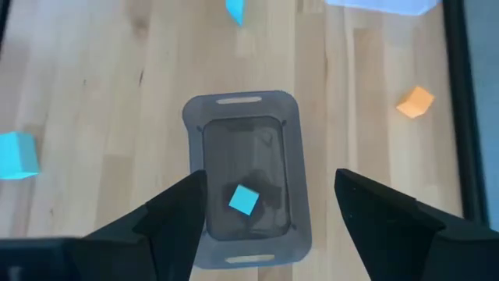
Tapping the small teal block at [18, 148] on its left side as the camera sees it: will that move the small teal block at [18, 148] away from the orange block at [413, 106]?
No
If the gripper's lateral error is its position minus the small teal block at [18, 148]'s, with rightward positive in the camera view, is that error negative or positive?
Positive
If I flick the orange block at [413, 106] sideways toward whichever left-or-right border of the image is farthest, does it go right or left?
Left
